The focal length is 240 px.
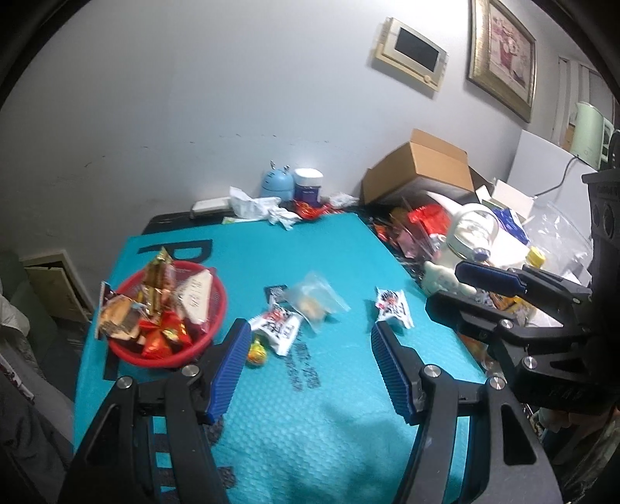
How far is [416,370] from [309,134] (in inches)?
23.99

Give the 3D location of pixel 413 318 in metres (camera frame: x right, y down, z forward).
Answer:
(0.167, 0.090, 0.347)

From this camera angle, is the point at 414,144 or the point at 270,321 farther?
the point at 414,144

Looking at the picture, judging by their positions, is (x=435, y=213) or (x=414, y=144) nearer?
(x=414, y=144)

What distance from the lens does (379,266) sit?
1.481 feet

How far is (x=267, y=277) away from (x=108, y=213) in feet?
1.859

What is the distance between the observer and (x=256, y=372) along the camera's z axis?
269 millimetres

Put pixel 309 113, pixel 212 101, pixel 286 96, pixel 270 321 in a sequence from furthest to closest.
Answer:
pixel 309 113
pixel 286 96
pixel 212 101
pixel 270 321

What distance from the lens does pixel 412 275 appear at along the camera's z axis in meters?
0.463

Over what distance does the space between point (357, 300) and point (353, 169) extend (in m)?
0.428

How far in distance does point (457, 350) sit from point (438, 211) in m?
0.343

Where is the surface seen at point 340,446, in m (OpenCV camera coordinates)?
(0.035, 0.203, 0.203)

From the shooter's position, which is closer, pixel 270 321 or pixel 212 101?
pixel 270 321

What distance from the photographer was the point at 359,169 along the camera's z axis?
2.133 feet

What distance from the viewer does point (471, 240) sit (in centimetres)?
30.7

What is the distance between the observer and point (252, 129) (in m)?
0.513

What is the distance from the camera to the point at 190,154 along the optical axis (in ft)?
1.661

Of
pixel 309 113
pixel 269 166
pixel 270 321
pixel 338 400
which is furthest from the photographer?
pixel 269 166

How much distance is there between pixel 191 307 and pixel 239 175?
0.430 metres

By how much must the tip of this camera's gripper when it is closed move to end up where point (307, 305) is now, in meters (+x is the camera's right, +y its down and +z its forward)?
(-0.002, 0.027, 0.206)

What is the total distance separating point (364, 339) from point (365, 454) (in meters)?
0.166

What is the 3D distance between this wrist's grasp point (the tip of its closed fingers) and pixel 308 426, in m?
0.174

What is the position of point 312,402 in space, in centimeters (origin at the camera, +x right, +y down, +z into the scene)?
(0.5, 16.5, 24.6)

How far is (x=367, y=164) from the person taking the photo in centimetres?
64.5

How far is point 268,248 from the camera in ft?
1.544

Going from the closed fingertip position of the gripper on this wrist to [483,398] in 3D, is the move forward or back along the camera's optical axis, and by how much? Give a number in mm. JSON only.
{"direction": "back", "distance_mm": 75}

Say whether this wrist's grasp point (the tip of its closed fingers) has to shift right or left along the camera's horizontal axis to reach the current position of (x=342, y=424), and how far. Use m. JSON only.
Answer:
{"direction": "right", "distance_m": 0.039}
